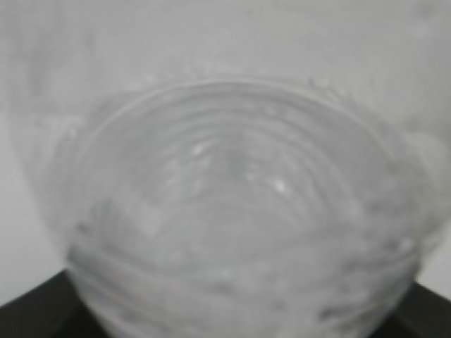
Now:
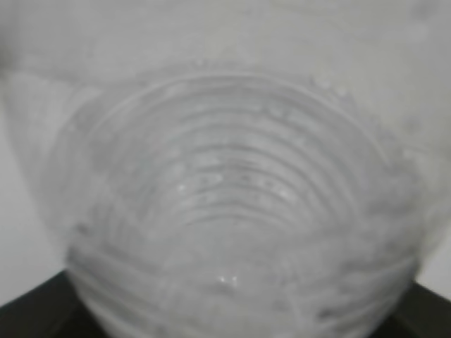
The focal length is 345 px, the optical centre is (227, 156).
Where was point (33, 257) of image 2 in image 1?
out of view
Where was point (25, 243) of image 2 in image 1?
out of view
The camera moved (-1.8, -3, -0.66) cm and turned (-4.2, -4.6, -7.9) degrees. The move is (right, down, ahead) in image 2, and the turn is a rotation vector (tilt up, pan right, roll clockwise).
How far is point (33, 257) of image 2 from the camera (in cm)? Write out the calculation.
In image 1: out of view, so can't triangulate
Depth by eye: about 27.9 cm
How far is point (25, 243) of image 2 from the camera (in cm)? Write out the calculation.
In image 1: out of view, so can't triangulate
Depth by eye: about 28.7 cm
